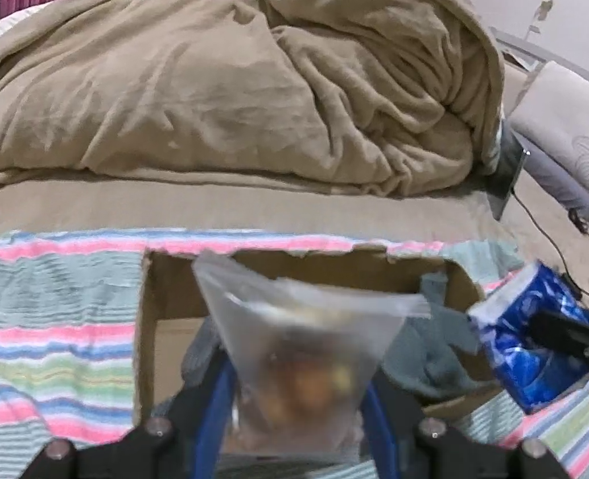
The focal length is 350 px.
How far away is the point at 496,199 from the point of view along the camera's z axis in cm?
68.3

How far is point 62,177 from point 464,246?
0.55m

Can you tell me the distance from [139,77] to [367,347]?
41.9 centimetres

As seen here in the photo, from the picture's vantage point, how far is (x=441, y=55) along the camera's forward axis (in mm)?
450

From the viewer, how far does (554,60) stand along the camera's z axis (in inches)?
49.80

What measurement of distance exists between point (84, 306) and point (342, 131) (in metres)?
0.39

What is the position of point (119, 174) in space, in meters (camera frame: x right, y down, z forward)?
(-0.226, -0.090, 0.411)

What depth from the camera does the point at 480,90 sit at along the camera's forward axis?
0.52 m

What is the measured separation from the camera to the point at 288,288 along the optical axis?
0.11 m

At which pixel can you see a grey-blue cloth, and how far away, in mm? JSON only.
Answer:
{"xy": [432, 361], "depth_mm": 235}

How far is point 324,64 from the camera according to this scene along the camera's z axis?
45.6cm

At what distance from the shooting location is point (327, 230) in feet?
1.46

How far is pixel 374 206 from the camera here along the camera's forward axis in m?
0.53

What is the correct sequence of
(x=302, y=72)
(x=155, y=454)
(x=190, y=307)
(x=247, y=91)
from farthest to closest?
(x=302, y=72) → (x=247, y=91) → (x=190, y=307) → (x=155, y=454)

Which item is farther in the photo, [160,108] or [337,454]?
[160,108]

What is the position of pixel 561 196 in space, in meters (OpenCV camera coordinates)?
(0.907, -0.172, 0.929)

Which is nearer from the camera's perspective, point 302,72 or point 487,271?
point 487,271
